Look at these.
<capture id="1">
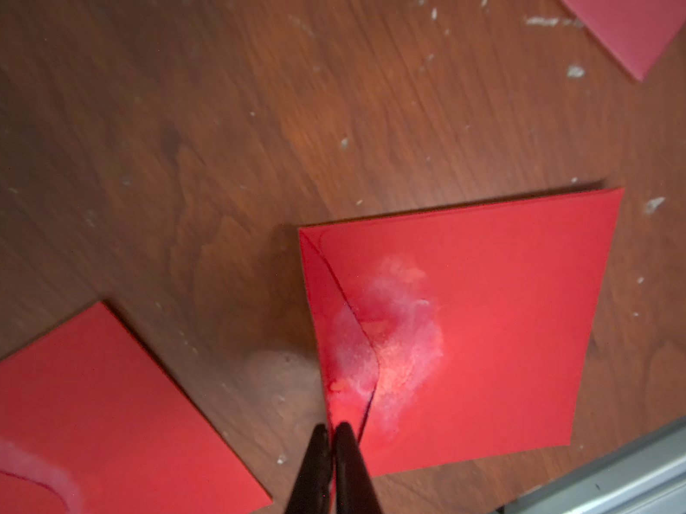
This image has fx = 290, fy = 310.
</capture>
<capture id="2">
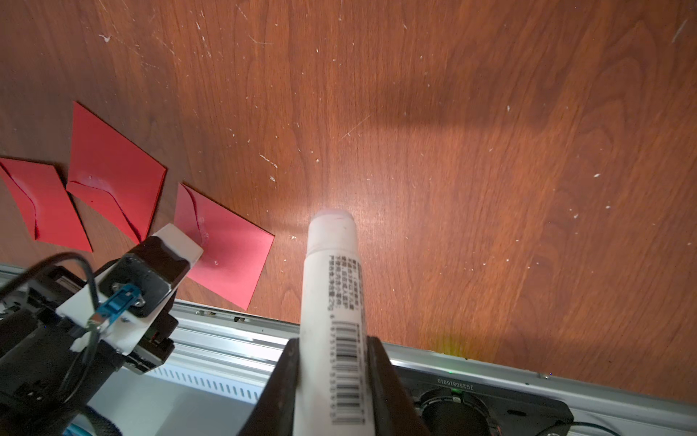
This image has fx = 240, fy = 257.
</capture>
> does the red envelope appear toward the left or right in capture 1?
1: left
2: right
2
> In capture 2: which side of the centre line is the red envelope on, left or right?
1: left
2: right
1
